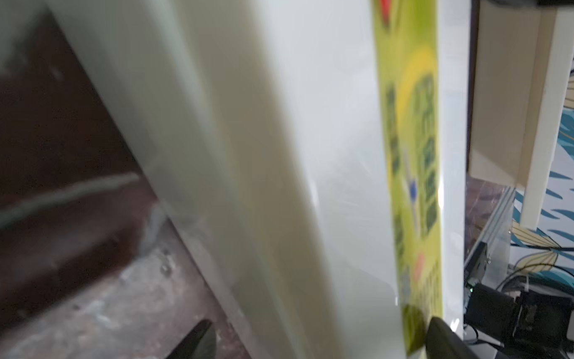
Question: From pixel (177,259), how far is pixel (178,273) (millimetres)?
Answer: 6 millimetres

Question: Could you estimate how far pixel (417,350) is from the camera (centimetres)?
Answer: 8.7 centimetres

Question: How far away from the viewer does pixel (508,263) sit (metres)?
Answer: 0.686 metres

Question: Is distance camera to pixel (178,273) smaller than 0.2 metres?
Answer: yes

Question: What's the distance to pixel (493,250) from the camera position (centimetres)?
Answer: 52.8 centimetres

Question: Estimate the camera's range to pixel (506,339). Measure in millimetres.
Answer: 352 millimetres

